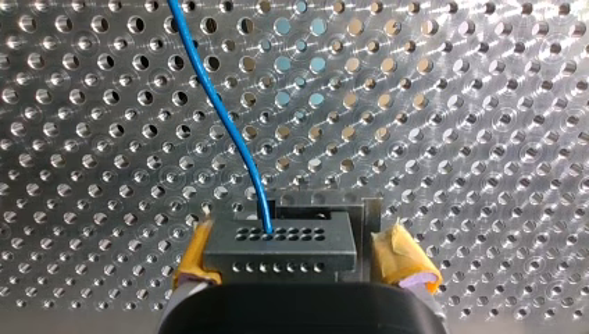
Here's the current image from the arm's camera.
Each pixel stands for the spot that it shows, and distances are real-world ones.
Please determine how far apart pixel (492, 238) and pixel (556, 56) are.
approx. 4.6 in
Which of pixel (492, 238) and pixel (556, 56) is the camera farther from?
pixel (492, 238)
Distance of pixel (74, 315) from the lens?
approx. 12.2 in
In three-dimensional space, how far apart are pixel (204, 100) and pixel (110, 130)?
approx. 2.4 in
